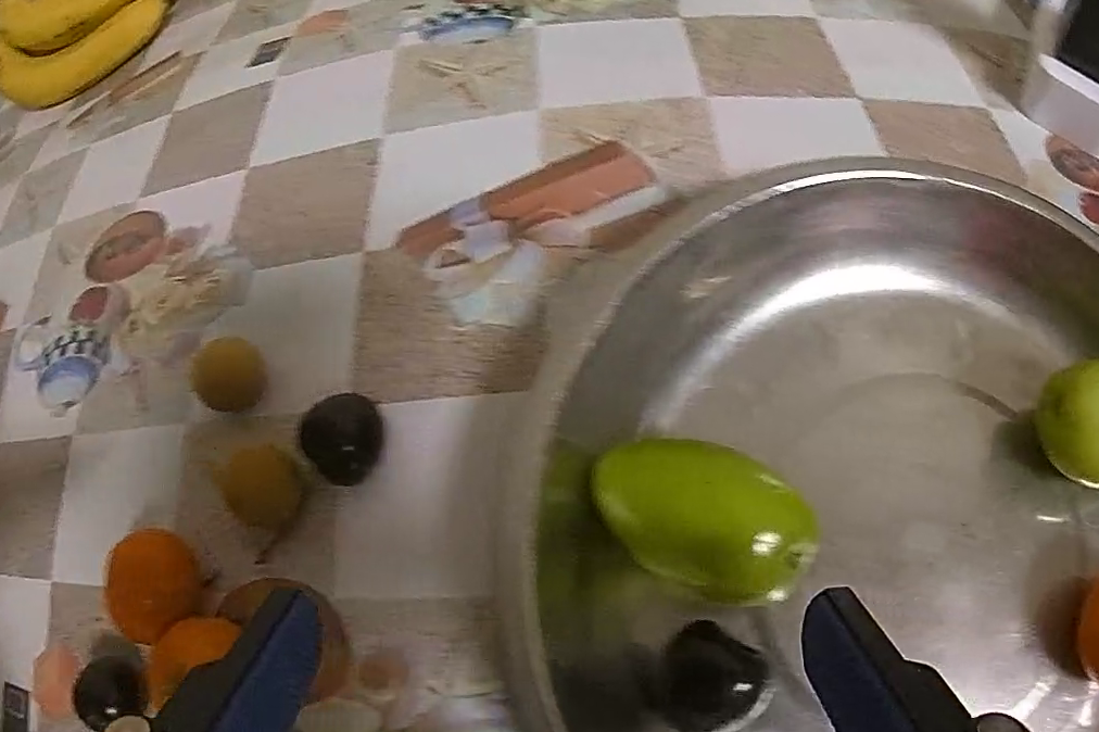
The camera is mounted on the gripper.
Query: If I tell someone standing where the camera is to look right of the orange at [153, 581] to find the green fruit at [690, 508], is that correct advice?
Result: Yes
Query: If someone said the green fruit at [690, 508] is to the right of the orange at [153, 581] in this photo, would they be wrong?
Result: No
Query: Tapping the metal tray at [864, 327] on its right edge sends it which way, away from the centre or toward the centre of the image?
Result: Toward the centre
